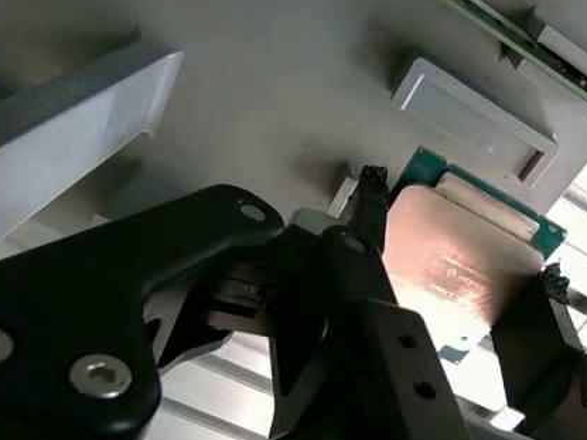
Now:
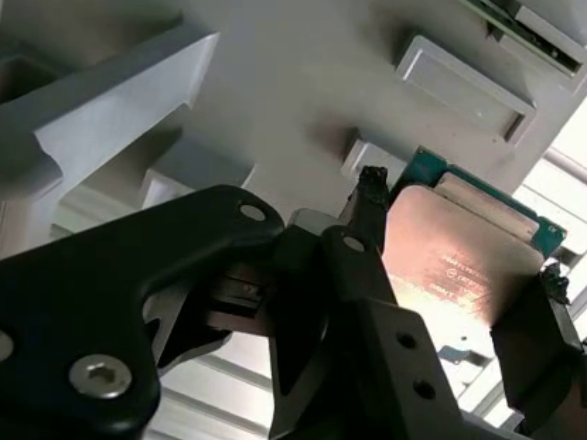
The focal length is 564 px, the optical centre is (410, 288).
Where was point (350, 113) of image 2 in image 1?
[338, 146]
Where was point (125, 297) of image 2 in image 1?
on the gripper
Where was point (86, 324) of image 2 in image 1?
on the gripper
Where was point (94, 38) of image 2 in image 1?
[35, 56]
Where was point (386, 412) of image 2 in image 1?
on the gripper
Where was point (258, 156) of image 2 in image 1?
hidden
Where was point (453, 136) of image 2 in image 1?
hidden
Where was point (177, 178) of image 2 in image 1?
hidden
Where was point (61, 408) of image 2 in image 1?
on the gripper
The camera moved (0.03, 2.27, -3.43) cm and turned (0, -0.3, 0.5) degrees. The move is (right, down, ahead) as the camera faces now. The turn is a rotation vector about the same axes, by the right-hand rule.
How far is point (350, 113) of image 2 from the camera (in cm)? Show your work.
Match in image 1: (338, 146)
Lens distortion: small
With the camera's turn undone = (338, 146) rotated by (0, 0.3, -0.5) degrees = (340, 147)
Shift in y = 147 - 113 = 34 px
Pixels from centre = 147 - 288 = -141 px
Depth = (focal length * move down - pixels from centre * move ahead) / shift = (564 * 2.27 - (-141) * (-3.43)) / 34 = (1280.28 - 483.63) / 34 = 796.65 / 34 = 23.4 cm
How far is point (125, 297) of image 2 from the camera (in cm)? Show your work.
Match in image 1: it moves with the camera, so can't triangulate
Estimated depth: about 7.6 cm
